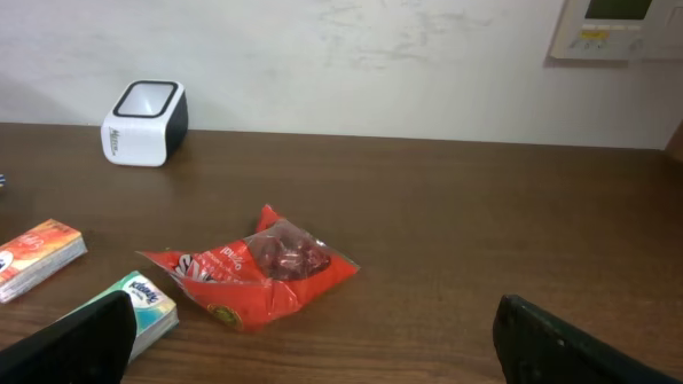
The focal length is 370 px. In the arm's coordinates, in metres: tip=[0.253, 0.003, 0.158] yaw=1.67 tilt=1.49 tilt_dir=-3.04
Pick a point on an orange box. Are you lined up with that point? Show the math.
Orange box: pixel (24, 257)
Where the gripper would land, going straight down: below the image
Offset right in the image ≈ -0.246 m
Offset up in the image ≈ 0.175 m
Image right, in the arm's axes = (cos(yaw), sin(yaw)) = (cos(1.67), sin(1.67)) = (-0.099, 0.995)
Image up, in the arm's axes = (-sin(yaw), cos(yaw)) = (-0.995, -0.099)
Move = offset right × image right + offset up × image up = -0.246 × (-0.099, 0.995) + 0.175 × (-0.995, -0.099) = (-0.150, -0.262) m
Target = tip + move = (0.253, 0.003) + (-0.150, -0.262) = (0.103, -0.259) m
Distance to move = √((-0.150)² + (-0.262)²) = 0.302 m
Lined up (within 0.02 m)? 0.302 ≥ 0.02, so no
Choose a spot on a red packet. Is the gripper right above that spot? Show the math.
Red packet: pixel (259, 271)
Where the gripper would land, going straight down: below the image
Offset right in the image ≈ -0.042 m
Offset up in the image ≈ 0.164 m
Image right, in the arm's axes = (cos(yaw), sin(yaw)) = (cos(1.67), sin(1.67)) = (-0.099, 0.995)
Image up, in the arm's axes = (-sin(yaw), cos(yaw)) = (-0.995, -0.099)
Move = offset right × image right + offset up × image up = -0.042 × (-0.099, 0.995) + 0.164 × (-0.995, -0.099) = (-0.159, -0.058) m
Target = tip + move = (0.253, 0.003) + (-0.159, -0.058) = (0.094, -0.055) m
Distance to move = √((-0.159)² + (-0.058)²) = 0.169 m
Lined up (within 0.02 m)? 0.169 ≥ 0.02, so no
